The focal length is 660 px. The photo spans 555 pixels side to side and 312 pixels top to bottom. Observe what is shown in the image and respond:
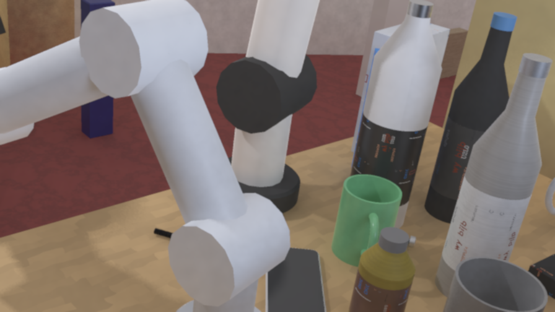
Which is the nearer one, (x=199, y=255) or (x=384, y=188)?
(x=199, y=255)

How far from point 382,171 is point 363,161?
30mm

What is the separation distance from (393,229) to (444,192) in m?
0.28

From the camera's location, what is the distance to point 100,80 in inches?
22.88

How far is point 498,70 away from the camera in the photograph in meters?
0.88

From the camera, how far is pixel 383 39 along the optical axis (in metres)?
1.04

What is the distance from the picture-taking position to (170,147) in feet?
1.89

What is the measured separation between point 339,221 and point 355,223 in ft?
0.09

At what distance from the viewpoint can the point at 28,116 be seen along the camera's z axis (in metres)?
0.63

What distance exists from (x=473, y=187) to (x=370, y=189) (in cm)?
15.7

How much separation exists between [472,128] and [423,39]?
6.20 inches

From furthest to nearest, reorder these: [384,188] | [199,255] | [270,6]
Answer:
[384,188] > [270,6] > [199,255]

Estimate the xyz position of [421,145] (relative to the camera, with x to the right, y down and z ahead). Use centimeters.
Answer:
(19.2, -1.4, 87.7)

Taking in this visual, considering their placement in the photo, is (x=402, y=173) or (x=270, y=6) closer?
(x=270, y=6)

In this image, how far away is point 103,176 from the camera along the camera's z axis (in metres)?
2.44

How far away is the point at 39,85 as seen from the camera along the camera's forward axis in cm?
60.7

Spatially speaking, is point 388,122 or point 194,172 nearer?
point 194,172

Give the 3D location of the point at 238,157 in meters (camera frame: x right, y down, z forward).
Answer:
(-0.054, 0.002, 0.909)

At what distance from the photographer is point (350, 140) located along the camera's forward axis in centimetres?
117.7

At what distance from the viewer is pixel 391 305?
2.261 feet

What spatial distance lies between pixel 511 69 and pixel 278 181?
1.988 ft

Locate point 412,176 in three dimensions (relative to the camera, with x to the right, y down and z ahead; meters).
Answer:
(0.183, 0.028, 0.893)

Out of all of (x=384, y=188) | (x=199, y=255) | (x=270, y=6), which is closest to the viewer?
(x=199, y=255)
